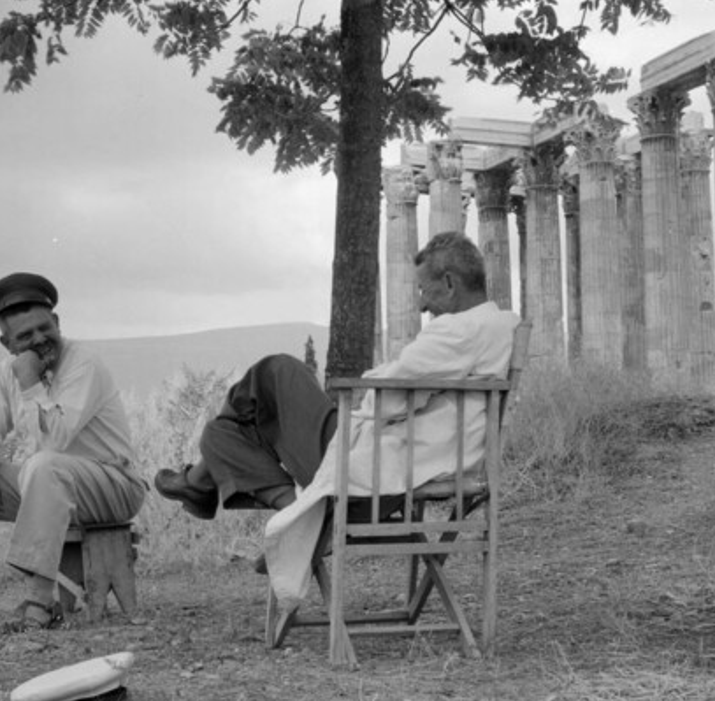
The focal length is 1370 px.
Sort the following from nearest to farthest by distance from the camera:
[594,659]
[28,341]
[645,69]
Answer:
[594,659] < [28,341] < [645,69]

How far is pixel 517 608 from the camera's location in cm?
650

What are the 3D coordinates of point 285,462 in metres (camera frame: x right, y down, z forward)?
(-0.29, 0.45, 5.44)

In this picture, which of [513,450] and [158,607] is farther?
[513,450]

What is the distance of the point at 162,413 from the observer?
45.0 ft

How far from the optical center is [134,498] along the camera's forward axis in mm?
6450

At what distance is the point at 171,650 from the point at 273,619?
43 cm

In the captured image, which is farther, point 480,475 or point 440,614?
point 440,614

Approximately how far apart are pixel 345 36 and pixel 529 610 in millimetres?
3760

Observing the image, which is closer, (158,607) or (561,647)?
(561,647)

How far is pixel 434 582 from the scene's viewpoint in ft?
17.6

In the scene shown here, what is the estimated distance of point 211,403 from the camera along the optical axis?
1305cm

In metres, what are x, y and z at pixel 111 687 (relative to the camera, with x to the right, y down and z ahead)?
(-0.77, 1.05, 4.28)

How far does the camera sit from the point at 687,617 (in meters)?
5.68

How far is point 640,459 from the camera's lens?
435 inches

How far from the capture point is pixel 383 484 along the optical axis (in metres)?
5.02

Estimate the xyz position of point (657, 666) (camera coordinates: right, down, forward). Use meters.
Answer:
(1.02, 1.08, 4.69)

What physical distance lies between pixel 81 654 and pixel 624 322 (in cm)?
2802

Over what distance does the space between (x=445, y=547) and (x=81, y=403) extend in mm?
2017

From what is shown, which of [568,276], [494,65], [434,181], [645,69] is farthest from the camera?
[568,276]

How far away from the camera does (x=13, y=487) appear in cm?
639

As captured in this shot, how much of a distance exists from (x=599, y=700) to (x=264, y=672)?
1.26m

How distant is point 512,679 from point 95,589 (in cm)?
249
